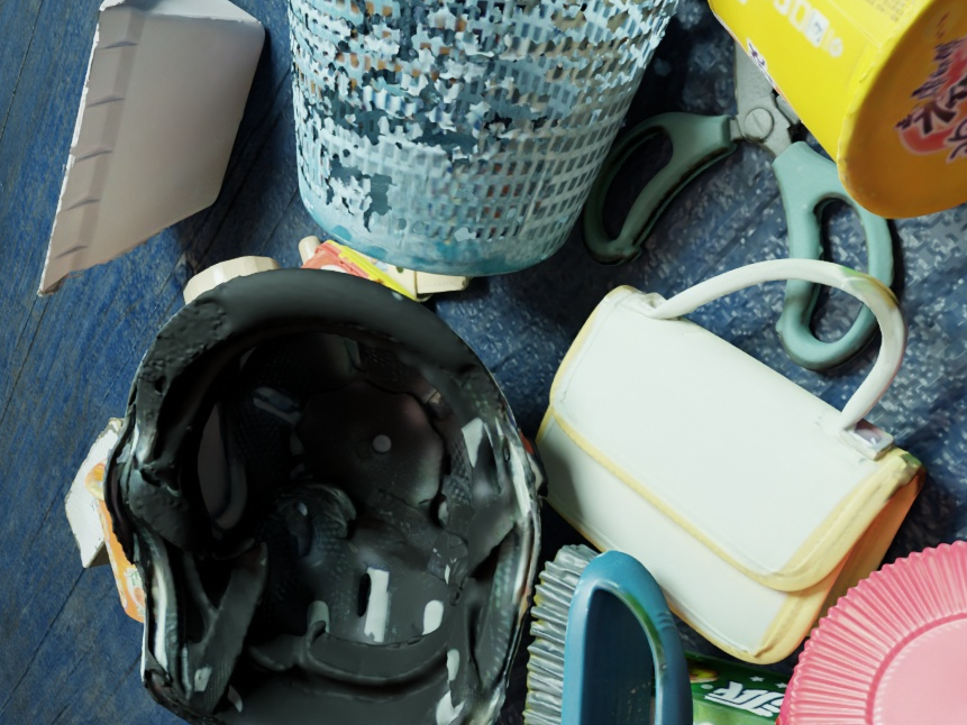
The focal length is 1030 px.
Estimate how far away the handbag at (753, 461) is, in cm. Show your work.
Edges: (765, 260), (763, 665)
Real span across the view ≈ 18.6 cm
Span in the image = √((765 - 763)² + (665 - 260)²) = 405 px
Depth = focal length · real span / span in the image = 1030 · 18.6 / 405 = 47.3 cm
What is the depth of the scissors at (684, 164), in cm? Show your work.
Edges: (639, 122), (843, 363)
Real span across the view ≈ 15.3 cm
Span in the image = √((843 - 639)² + (363 - 122)²) = 316 px
Depth = focal length · real span / span in the image = 1030 · 15.3 / 316 = 49.9 cm
